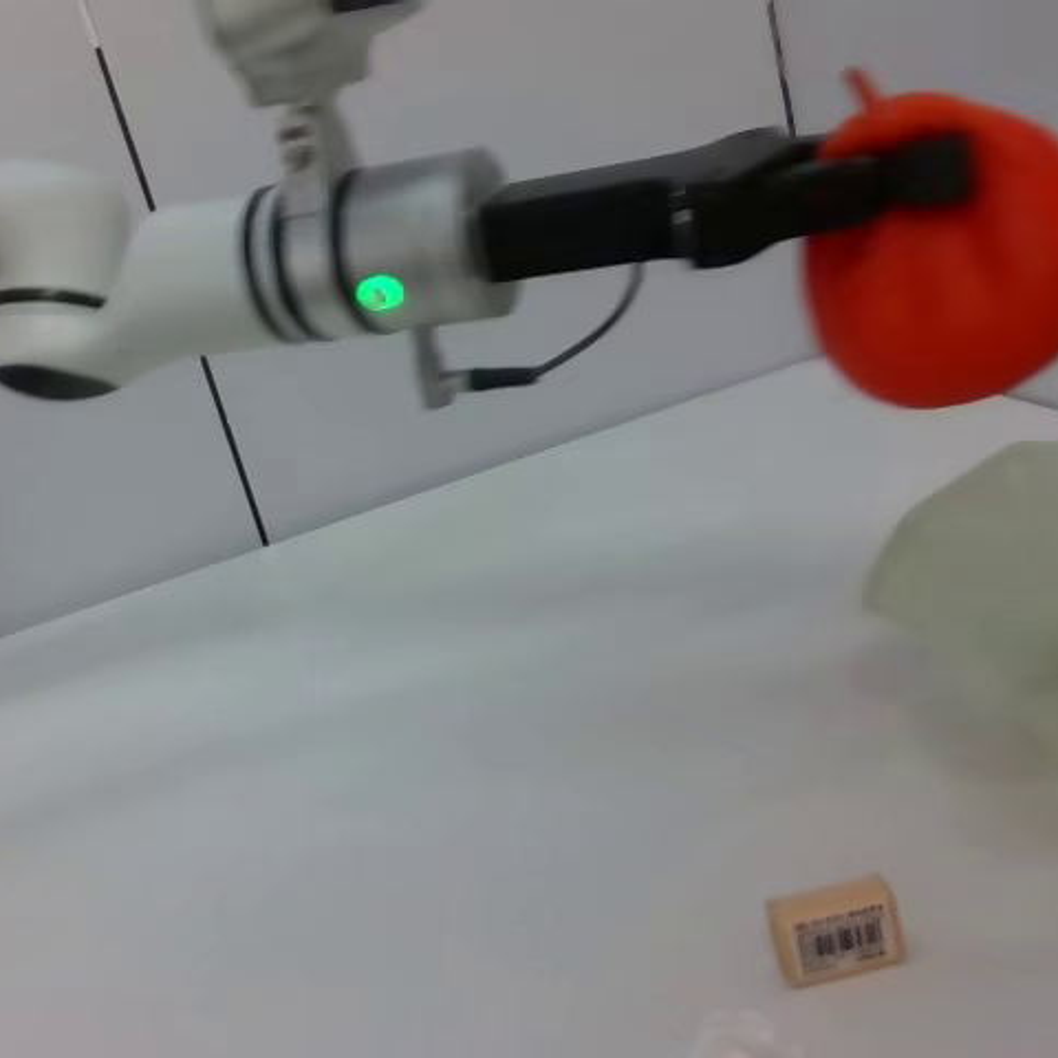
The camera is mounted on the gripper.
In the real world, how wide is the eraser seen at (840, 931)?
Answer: About 33 millimetres.
